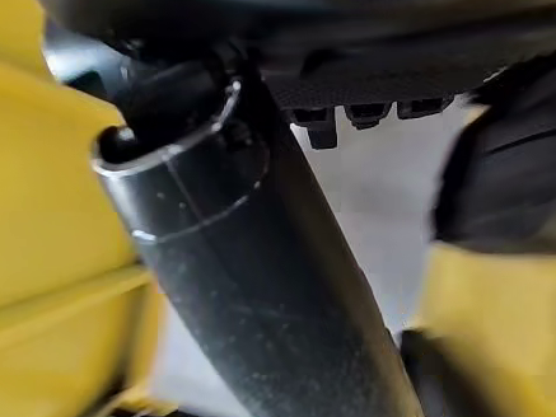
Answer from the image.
Distance from camera to the spot at <345, 249>: does it exceed 1 inch? Answer in JSON.
Answer: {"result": true}
What distance is the spot at <389, 78> from the camera at in inches? Answer in JSON.
Answer: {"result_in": 2.6}
What distance separates the spot at <220, 143> from the camera in inches? Answer in JSON.
Answer: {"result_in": 1.9}
Estimate how far the spot at <191, 304> lies from the spot at <389, 411> in the physical scene. Use inches. Answer in JSON.
Answer: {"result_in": 1.7}
Distance of the spot at <389, 411> from camera < 1.5 inches? Answer in JSON.
Answer: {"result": false}
